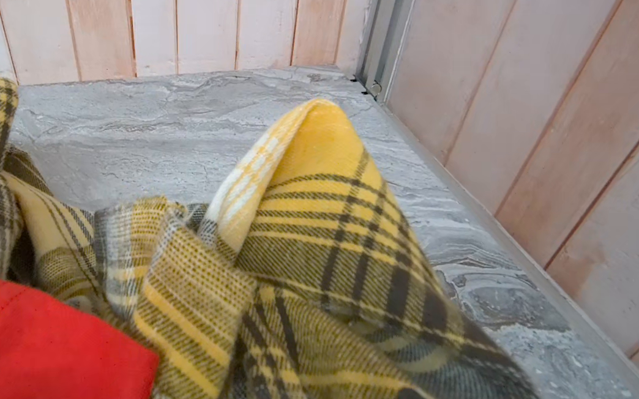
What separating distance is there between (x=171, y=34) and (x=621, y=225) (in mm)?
402

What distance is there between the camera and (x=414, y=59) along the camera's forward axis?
1.601 ft

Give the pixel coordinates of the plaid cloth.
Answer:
[316, 264]

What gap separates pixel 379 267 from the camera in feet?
0.467

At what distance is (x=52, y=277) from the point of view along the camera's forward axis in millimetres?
169

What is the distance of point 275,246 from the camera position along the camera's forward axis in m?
0.157

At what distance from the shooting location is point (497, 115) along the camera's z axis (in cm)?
40.6

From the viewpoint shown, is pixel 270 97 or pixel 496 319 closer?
pixel 496 319

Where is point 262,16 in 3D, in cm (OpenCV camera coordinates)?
(-6.4, -19.4, 45.6)

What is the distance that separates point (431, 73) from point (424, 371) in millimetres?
380

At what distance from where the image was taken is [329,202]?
0.160m

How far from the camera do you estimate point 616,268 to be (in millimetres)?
339

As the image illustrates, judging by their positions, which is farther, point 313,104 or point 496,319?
point 496,319

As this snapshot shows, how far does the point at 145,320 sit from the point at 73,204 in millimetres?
200

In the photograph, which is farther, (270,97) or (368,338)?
(270,97)

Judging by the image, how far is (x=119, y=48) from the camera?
16.18 inches

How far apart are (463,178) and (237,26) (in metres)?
0.274

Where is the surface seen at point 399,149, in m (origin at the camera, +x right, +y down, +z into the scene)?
(0.061, -0.040, 0.381)
